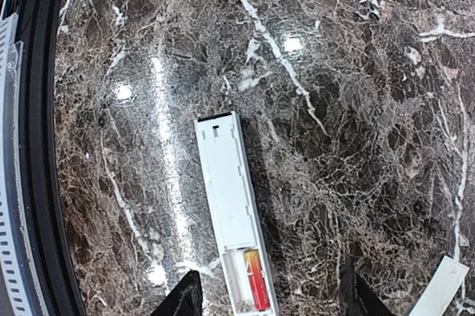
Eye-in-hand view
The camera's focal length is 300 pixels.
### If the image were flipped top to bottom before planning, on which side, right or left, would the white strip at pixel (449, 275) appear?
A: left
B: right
B: right

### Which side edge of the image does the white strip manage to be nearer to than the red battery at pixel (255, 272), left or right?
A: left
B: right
B: right

